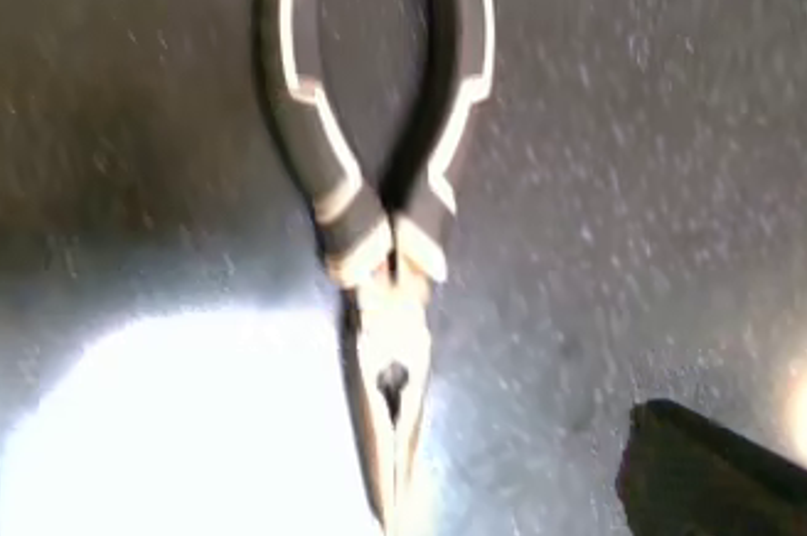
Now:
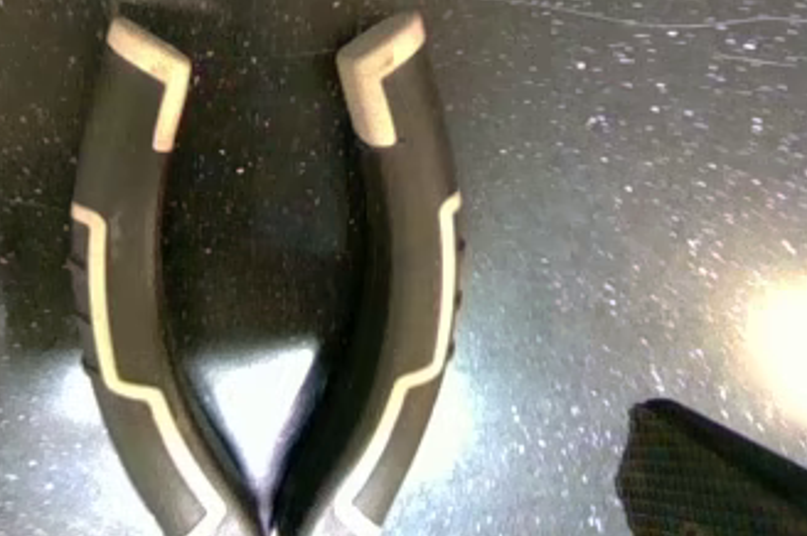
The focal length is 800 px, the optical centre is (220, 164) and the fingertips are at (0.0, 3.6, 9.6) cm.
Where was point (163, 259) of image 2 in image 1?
[318, 25]
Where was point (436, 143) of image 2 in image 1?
out of view
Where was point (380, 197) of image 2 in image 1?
out of view
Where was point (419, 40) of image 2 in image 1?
out of view
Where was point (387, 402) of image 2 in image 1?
[458, 106]
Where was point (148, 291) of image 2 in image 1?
[315, 31]
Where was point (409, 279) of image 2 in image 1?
[467, 32]
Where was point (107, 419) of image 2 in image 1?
[275, 126]
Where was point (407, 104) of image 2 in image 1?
out of view
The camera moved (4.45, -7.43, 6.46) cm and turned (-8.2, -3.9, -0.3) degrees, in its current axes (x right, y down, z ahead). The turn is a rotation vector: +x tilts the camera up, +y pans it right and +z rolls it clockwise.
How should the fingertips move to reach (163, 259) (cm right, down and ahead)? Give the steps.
Same point in image 1: (318, 25)
Lens distortion: small
Corrected for the turn = (318, 25) rotated by (8.2, 3.9, 0.3) degrees = (380, -98)
Parallax in y = -98 - 259 = -357 px
Pixels from centre = -98 - 164 = -262 px
Depth = (focal length * move down - pixels from centre * move ahead) / parallax = (800 * (-7.43) - (-262) * 6.46) / (-357) = (-5944 - (-1692.52)) / (-357) = -4251.48 / (-357) = 11.9 cm
Right of the camera = (x - centre x) * depth / focal length = (163 - 220) * 11.9 / 800 = -0.8 cm
Down from the camera = (y - centre y) * depth / focal length = (259 - 164) * 11.9 / 800 = 1.4 cm
Offset = (right, down, depth) - fingertips = (-0.8, 1.4, 11.9) - (0.0, 3.6, 9.6) = (-0.8, -2.2, 2.3) cm
Between the fingers? no
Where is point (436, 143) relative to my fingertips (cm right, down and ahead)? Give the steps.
Same point in image 1: out of view, so can't triangulate
Depth by eye ~ 11.3 cm
Right of the camera = (x - centre x) * depth / focal length = (436 - 220) * 11.3 / 800 = 3.1 cm
Down from the camera = (y - centre y) * depth / focal length = (143 - 164) * 11.3 / 800 = -0.3 cm
Offset = (right, down, depth) - fingertips = (3.1, -0.3, 11.3) - (0.0, 3.6, 9.6) = (3.1, -3.9, 1.7) cm
Between the fingers? no
